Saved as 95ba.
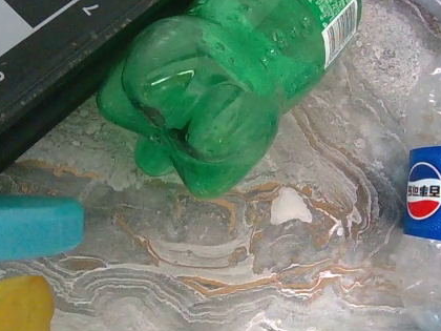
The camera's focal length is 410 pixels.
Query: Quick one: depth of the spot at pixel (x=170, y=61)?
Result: 12.2 centimetres
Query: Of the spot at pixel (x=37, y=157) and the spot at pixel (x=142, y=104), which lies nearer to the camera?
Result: The spot at pixel (x=142, y=104)
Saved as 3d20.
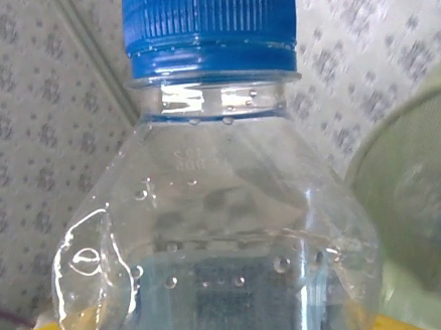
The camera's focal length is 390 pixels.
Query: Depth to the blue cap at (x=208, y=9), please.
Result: 6.8 centimetres
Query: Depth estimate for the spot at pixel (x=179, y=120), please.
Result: 7.9 centimetres
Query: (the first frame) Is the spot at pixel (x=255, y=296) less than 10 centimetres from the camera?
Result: No
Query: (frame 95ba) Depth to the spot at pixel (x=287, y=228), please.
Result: 19.6 centimetres
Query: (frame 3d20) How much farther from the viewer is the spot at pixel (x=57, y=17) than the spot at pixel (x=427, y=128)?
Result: 44.0 centimetres
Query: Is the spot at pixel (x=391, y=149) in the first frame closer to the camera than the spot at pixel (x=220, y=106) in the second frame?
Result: No
